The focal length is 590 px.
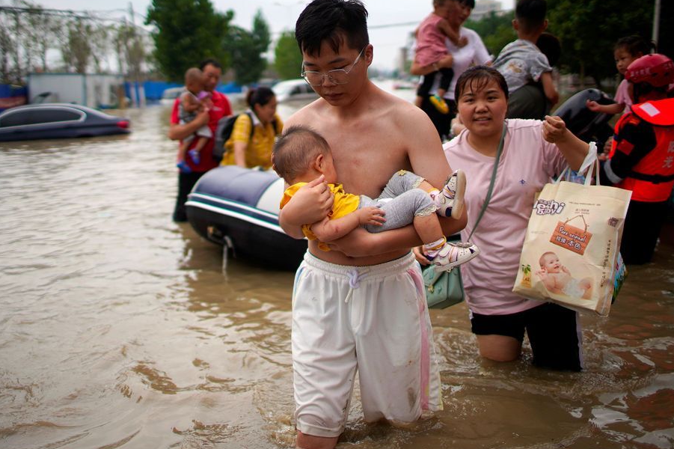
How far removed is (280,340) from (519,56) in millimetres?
2868

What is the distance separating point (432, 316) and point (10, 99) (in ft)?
95.3

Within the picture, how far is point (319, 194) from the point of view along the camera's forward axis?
2.31 meters

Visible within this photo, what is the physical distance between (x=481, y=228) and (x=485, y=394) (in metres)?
0.95

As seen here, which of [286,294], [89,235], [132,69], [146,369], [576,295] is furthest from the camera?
[132,69]

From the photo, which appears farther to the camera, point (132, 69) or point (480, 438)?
point (132, 69)

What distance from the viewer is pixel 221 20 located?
4099 cm

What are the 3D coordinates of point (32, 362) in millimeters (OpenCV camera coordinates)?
(-2129, 965, 4111)

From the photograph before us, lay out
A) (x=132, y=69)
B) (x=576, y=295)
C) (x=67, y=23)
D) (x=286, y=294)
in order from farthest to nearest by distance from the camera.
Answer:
(x=132, y=69) → (x=67, y=23) → (x=286, y=294) → (x=576, y=295)

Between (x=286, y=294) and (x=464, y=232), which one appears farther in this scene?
(x=286, y=294)

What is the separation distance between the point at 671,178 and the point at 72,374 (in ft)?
15.6

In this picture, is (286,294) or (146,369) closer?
(146,369)

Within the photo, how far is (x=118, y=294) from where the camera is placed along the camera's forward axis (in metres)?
5.50

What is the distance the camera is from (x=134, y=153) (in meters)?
15.6

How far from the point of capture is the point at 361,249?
2.38m

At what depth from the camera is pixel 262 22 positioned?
61037 mm

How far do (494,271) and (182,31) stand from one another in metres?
39.4

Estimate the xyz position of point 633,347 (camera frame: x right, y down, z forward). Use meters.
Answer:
(1.96, 0.81, 3.89)

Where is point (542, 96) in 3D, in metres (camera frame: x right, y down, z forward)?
(1.64, -1.02, 4.68)

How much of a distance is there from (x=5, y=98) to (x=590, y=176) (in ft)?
100

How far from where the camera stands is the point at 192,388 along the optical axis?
3717 mm

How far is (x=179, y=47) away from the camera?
38.7 metres

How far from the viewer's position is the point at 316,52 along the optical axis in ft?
7.82
